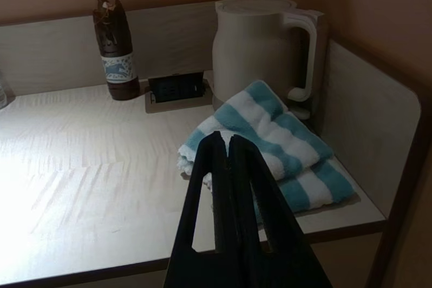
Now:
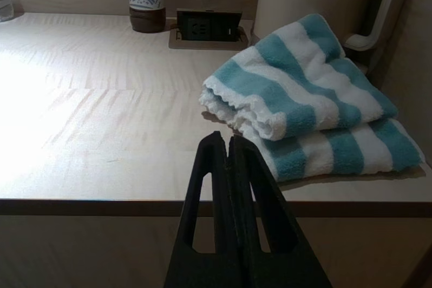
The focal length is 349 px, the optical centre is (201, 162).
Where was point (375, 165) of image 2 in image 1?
[319, 201]
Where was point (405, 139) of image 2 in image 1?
[340, 174]
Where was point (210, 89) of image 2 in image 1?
[184, 156]
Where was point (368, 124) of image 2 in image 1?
[310, 167]
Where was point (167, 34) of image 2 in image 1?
[143, 98]
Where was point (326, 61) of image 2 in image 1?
[272, 119]
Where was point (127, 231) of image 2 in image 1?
[136, 285]
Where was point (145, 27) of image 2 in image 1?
[123, 95]
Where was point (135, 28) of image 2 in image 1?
[114, 98]
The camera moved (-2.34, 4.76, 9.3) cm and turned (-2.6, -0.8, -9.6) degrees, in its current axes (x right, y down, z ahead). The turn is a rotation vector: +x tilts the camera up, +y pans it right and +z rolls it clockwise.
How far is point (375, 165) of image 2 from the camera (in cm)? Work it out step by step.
In image 1: (319, 201)
Lens distortion: small
With the camera's turn undone = (319, 201) rotated by (2.6, 0.8, 9.6) degrees = (317, 205)
Disparity in x = 317 - 375 = -58 px
Pixels from centre = 317 - 201 = 116 px
Depth = (focal length * move right - pixels from centre * move ahead) / disparity = (349 * (-2.34) - 116 * 9.3) / (-58) = (-816.66 - 1078.8) / (-58) = -1895.46 / (-58) = 32.7 cm
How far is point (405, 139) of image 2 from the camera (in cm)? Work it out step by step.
In image 1: (340, 174)
Lens distortion: small
With the camera's turn undone = (340, 174) rotated by (2.6, 0.8, 9.6) degrees = (343, 182)
Disparity in x = 343 - 405 = -62 px
Pixels from centre = 343 - 201 = 142 px
Depth = (focal length * move right - pixels from centre * move ahead) / disparity = (349 * (-2.34) - 142 * 9.3) / (-62) = (-816.66 - 1320.6) / (-62) = -2137.26 / (-62) = 34.5 cm
